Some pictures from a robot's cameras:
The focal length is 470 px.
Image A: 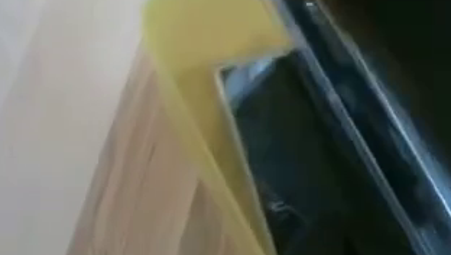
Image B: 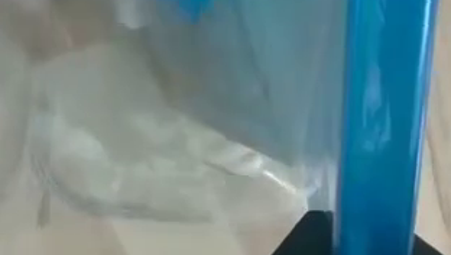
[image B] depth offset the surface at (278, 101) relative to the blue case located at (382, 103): 5.5 inches
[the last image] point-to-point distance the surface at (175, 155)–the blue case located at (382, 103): 5.5 inches
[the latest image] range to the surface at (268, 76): 7.9 inches
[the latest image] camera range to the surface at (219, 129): 7.8 inches
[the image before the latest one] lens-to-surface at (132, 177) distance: 8.8 inches
